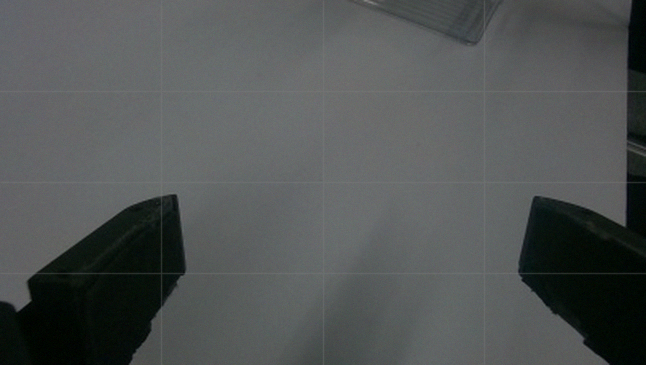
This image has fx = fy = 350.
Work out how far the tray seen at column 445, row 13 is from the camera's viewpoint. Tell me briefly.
Along the camera's viewing axis, the tray seen at column 445, row 13 is 33.9 cm out.
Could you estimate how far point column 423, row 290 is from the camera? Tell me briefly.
The depth of point column 423, row 290 is 17.9 cm.
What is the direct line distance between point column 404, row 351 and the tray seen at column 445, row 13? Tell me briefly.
Point column 404, row 351 and the tray seen at column 445, row 13 are 31.4 cm apart.
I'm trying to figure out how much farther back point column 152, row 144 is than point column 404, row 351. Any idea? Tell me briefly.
With point column 404, row 351 set to zero depth, point column 152, row 144 sits at 5.4 cm.
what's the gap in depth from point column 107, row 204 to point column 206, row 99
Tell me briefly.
The range offset of point column 206, row 99 beyond point column 107, row 204 is 5.3 cm.
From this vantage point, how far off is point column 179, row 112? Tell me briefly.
The z-distance from the camera to point column 179, row 112 is 23.4 cm.
